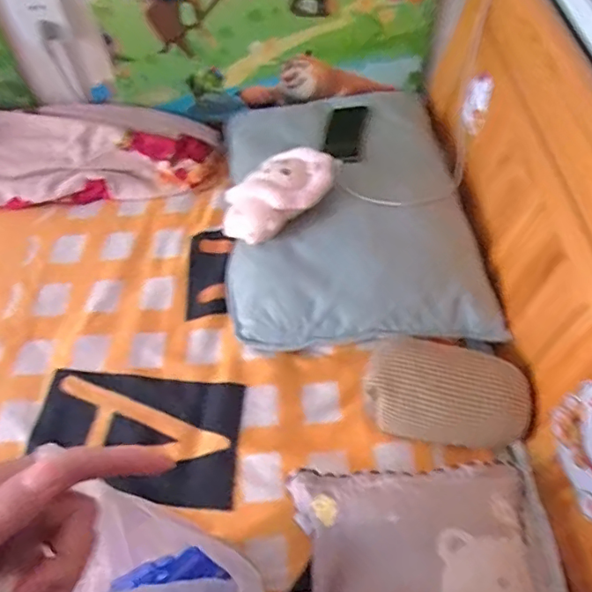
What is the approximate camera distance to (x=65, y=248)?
1008 mm

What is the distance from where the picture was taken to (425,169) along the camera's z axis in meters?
0.962

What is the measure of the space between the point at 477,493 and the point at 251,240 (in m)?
0.484

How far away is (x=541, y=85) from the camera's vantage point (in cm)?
73.8

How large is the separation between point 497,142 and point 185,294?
0.575 meters

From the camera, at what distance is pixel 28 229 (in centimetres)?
104.0

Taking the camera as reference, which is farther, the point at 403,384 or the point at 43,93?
the point at 43,93

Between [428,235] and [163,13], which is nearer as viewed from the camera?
[428,235]

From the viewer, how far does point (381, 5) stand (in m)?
1.013

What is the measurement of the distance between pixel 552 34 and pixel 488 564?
2.167 ft

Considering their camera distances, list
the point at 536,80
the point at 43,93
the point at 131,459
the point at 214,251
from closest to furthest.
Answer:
1. the point at 131,459
2. the point at 536,80
3. the point at 214,251
4. the point at 43,93

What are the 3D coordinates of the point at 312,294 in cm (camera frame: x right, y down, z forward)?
(2.5, -0.2, 82.3)

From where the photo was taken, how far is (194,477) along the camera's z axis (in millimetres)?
778

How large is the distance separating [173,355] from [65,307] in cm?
22.4

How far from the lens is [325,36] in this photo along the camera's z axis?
106.1cm

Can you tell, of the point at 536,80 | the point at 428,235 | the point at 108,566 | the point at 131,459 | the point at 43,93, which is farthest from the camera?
the point at 43,93

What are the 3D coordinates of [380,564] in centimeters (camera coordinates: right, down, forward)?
(9.8, 31.2, 63.2)

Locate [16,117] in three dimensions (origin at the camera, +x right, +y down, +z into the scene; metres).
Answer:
(-0.569, -0.363, 1.106)

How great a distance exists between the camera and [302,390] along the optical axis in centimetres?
83.3

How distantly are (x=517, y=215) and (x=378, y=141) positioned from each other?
32.1 centimetres

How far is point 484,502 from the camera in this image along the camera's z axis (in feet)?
2.192

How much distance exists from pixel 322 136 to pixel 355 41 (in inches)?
7.87

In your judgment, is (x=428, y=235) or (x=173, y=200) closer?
(x=428, y=235)
